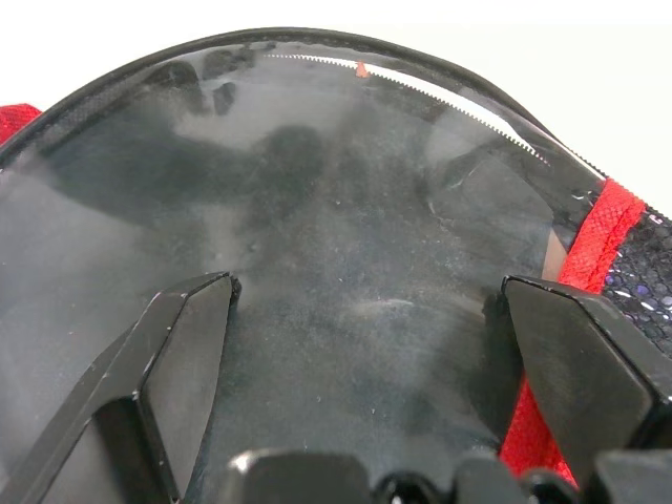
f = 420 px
Say the depth of the case near x=345, y=209. Give it in cm. Round it. Return JSON.
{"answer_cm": 12}
Q: distance between the case near x=345, y=209 and the surface at x=33, y=354? Give it in cm. Round it. Return JSON.
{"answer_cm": 9}
Judging from the image, how far is the surface at x=270, y=248 from the surface at x=584, y=300? Give it in cm. Round it. Return JSON.
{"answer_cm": 8}
Checking: how far is the surface at x=584, y=300 from my camera right now? Give it in cm. Round it. Return JSON.
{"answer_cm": 8}
Depth of the surface at x=100, y=230 from the viewer? Give it in cm. Round it. Return JSON.
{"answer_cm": 12}
The surface at x=15, y=111 is less than 30 cm from camera, true? Return JSON.
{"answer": true}
Quick check: how far is the surface at x=431, y=429 from the surface at x=100, y=230? Give it in cm. Round it. Return JSON.
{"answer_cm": 10}
20 cm: is the surface at x=398, y=383 farther than that from the camera? Return JSON.
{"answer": false}
